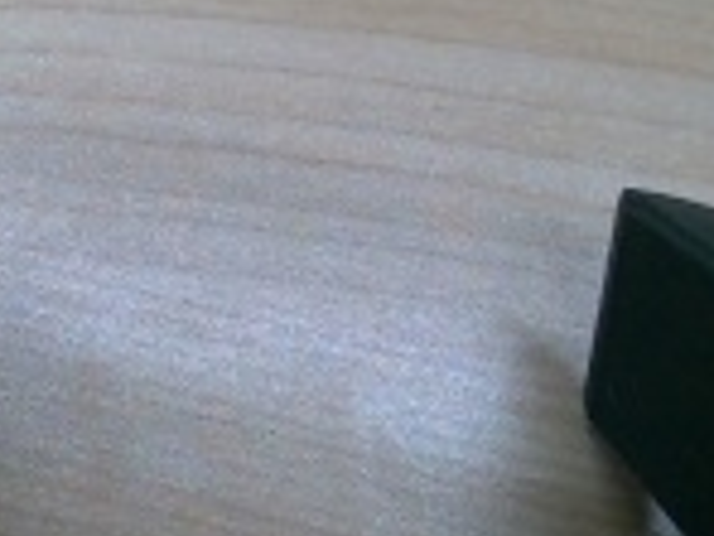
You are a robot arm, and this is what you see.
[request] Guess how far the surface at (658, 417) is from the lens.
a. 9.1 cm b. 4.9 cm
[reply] a
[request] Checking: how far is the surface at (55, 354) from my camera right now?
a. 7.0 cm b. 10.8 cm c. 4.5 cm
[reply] b
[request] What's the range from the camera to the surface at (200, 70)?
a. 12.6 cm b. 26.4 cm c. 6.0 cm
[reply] a
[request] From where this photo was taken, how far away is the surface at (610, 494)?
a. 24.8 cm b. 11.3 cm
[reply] b
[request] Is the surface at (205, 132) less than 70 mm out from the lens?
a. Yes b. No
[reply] b
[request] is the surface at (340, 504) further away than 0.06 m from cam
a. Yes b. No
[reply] a
